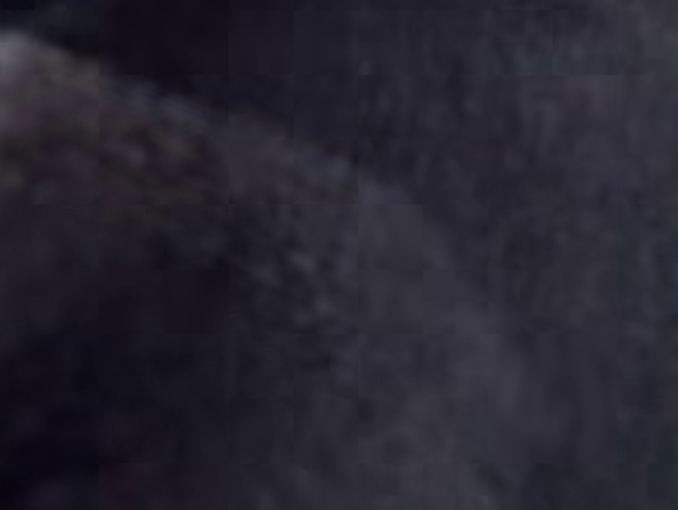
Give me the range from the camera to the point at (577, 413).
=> Around 7.1 cm.
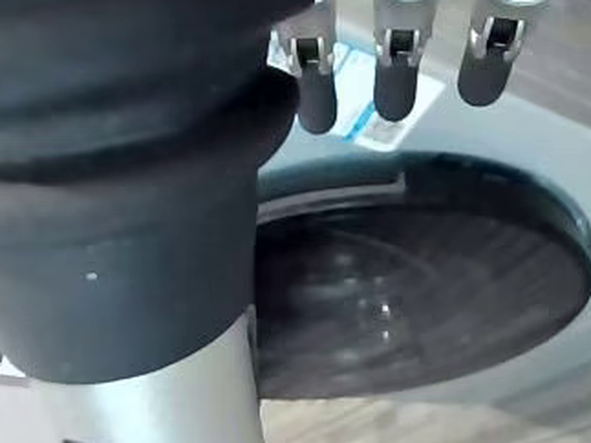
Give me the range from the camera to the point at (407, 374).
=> Around 65.0 cm.
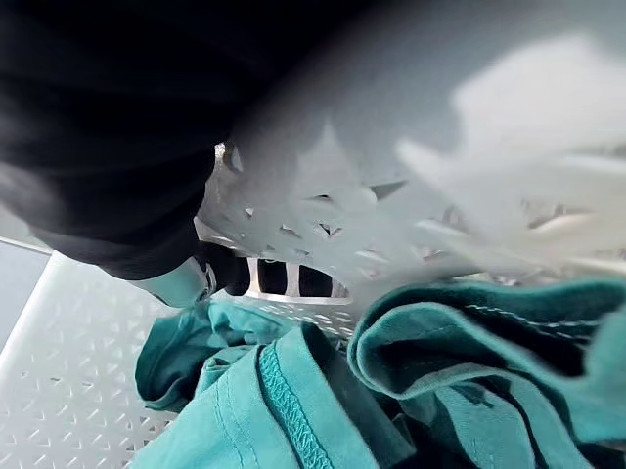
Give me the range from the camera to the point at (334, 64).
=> Around 4.7 cm.
